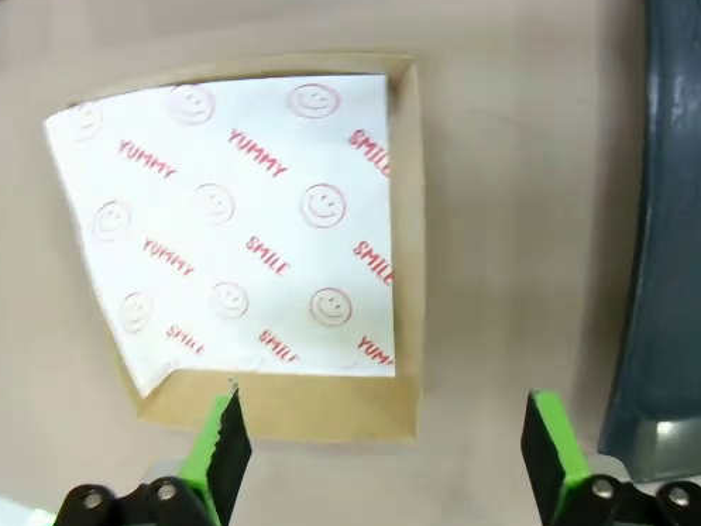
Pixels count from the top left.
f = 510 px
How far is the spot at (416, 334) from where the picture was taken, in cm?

roughly 20.6 cm

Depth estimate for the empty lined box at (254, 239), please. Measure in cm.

roughly 20.7 cm

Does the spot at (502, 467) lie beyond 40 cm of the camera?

no

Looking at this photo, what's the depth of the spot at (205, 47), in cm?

roughly 18.3 cm

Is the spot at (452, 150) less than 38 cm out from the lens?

yes

